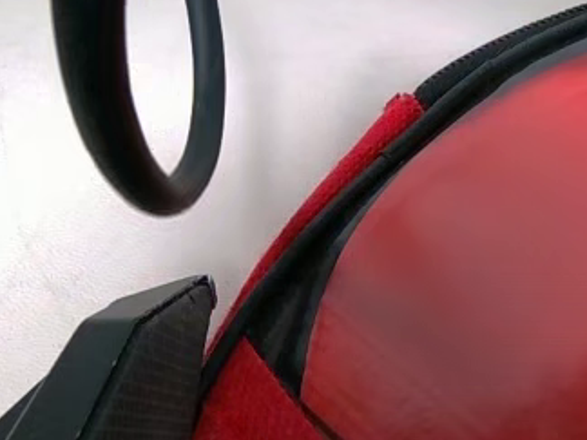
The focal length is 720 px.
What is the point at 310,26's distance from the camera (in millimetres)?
148

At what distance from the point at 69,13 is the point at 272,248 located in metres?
0.050

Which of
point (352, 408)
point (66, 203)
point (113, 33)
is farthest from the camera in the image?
point (66, 203)

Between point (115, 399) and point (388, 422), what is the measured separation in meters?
0.036

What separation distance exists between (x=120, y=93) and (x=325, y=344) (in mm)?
44

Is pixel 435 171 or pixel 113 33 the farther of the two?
pixel 435 171

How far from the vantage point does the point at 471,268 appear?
0.100 meters

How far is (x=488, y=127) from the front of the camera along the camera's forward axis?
11.0cm

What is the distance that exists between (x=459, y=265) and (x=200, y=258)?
4.2 cm

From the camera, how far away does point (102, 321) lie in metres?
0.079

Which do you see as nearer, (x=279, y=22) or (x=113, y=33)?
(x=113, y=33)

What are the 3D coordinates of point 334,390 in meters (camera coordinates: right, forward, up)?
(0.005, 0.090, -0.022)

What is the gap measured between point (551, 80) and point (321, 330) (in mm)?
57

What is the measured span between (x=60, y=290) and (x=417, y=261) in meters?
0.056

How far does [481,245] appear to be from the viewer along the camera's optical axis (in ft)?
0.334

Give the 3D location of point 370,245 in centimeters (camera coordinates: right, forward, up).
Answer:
(1.1, 10.0, -0.4)

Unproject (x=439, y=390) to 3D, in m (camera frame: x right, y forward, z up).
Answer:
(0.019, 0.091, -0.022)

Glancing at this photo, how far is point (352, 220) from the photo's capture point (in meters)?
0.102

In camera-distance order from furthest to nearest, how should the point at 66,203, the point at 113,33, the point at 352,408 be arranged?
1. the point at 66,203
2. the point at 352,408
3. the point at 113,33

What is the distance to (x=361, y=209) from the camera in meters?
0.103

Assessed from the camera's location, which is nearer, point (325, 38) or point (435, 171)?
point (435, 171)

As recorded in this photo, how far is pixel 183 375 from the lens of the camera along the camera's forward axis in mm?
84

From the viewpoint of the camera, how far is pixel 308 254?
3.96 inches
